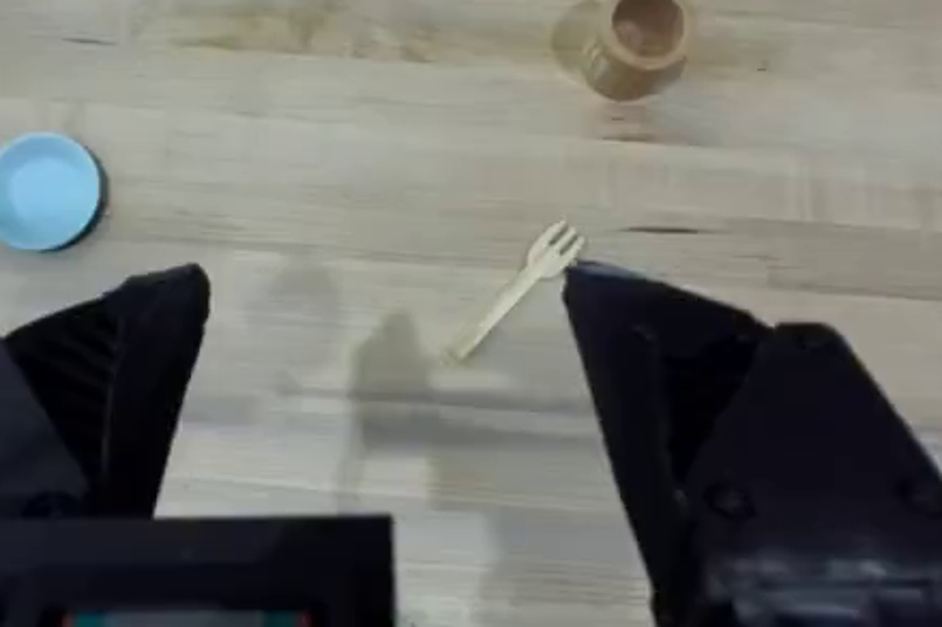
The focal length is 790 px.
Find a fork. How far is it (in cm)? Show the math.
Location: (554, 250)
Edges: (450, 355), (576, 229)
Span in the image = √((576 − 450)² + (355 − 229)²) = 178 px
Real span ≈ 11.5 cm
Distance from the camera = focal length × real span / span in the image = 790 × 11.5 / 178 = 51.0 cm
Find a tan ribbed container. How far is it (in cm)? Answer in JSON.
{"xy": [636, 50], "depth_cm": 50.5}
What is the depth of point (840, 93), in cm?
52.1
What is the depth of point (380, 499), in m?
0.487
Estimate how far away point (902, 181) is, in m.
0.511
